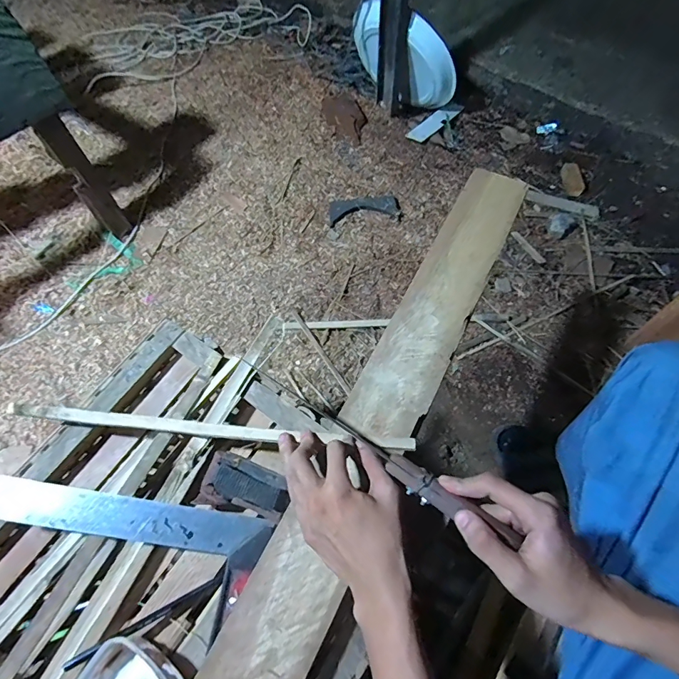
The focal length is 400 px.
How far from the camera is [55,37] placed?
1751 mm

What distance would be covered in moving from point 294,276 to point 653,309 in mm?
898

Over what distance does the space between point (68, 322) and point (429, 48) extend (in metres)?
1.236

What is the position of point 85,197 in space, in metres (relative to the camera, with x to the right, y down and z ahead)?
(-0.643, -0.359, 1.026)

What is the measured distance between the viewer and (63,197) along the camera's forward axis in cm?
116.3

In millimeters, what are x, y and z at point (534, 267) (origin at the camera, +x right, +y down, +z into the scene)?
(510, -187, 1058)

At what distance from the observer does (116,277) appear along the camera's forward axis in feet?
3.535

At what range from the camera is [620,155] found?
1274 mm

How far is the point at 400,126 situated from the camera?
4.362ft

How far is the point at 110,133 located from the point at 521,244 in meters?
1.376

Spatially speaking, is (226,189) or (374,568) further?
(226,189)

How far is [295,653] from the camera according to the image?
1.152 ft

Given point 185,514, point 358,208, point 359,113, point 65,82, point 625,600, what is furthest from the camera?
point 65,82

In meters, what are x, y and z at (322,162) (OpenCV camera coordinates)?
(-0.052, -0.552, 1.260)

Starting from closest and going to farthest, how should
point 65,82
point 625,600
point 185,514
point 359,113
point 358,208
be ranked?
point 625,600 → point 185,514 → point 358,208 → point 359,113 → point 65,82

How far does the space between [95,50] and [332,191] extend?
1299 mm

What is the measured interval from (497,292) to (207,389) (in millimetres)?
778

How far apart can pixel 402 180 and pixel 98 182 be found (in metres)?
0.827

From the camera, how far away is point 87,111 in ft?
4.748

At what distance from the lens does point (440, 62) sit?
1172 mm

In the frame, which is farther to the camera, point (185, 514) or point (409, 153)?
point (409, 153)

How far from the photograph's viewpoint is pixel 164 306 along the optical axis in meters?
1.042

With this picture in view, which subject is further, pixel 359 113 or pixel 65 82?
pixel 65 82
